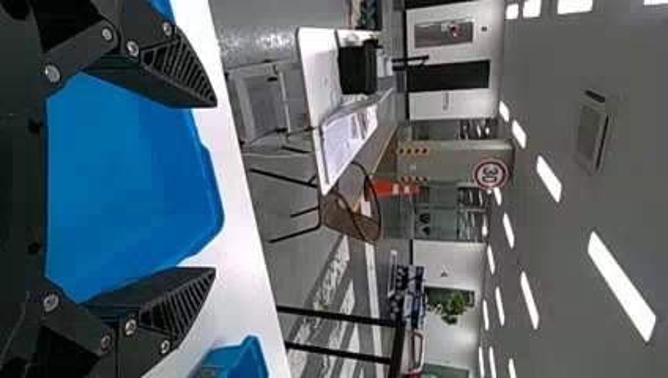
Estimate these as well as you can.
What's the depth to pixel (87, 90)? Roughly is fine.
0.4 m
Determine whether pixel (643, 218) or pixel (547, 103) is closer to the camera.
pixel (643, 218)
Give me the depth of pixel (566, 218). Roughly is fine.
4.5 m
How far away from the viewer does pixel (544, 282) sit? Roughly is fine.
5.3 m
